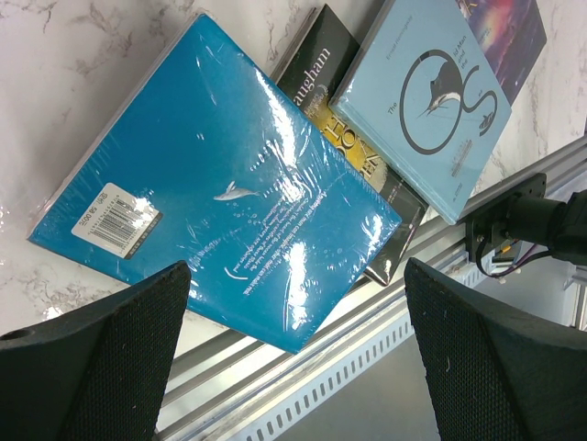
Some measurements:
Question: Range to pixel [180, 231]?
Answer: 8.6 in

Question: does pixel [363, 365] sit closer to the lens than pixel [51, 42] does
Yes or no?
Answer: No

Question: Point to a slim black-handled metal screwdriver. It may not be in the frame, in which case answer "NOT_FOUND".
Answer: NOT_FOUND

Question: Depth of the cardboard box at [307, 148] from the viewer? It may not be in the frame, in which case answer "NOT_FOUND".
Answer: NOT_FOUND

